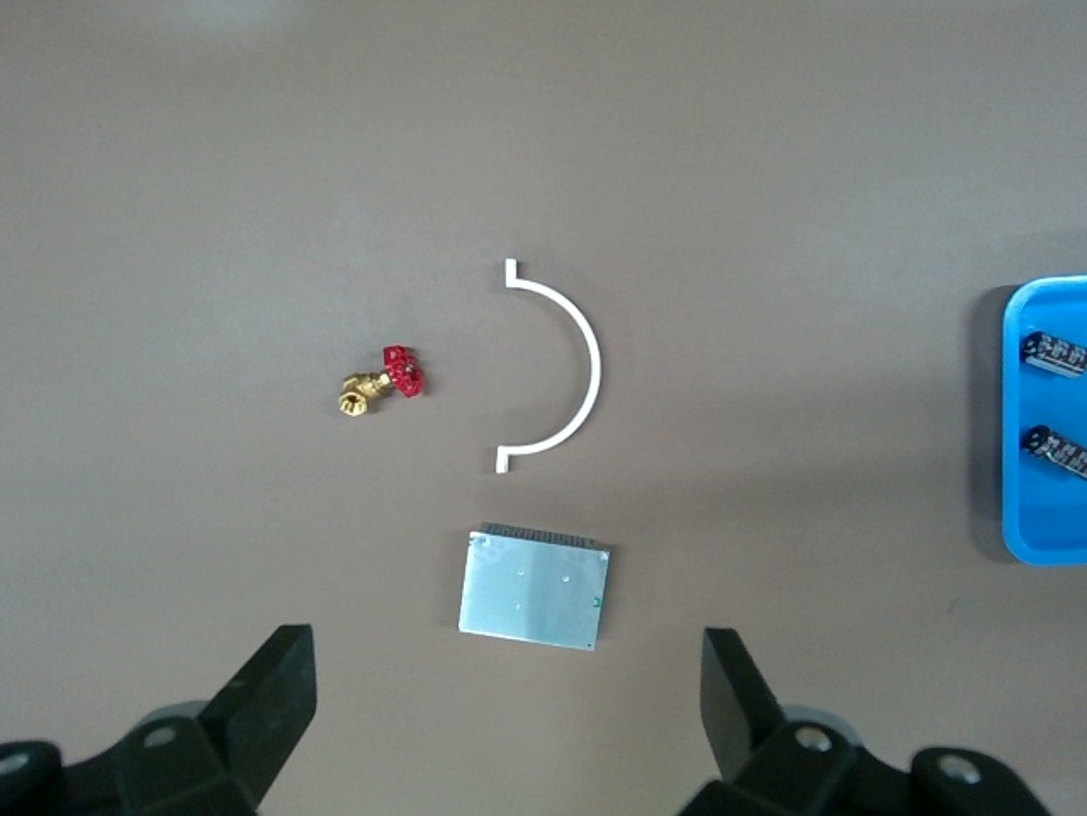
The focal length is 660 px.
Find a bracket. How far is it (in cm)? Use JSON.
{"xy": [595, 366], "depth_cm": 61.2}
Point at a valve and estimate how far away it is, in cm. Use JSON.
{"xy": [382, 383], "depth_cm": 60.8}
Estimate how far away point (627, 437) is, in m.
0.63
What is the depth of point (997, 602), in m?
0.64
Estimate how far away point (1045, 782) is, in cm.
65.9
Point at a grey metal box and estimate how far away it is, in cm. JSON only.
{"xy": [535, 587], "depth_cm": 61.5}
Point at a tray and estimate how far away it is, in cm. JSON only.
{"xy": [1019, 536], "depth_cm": 59.8}
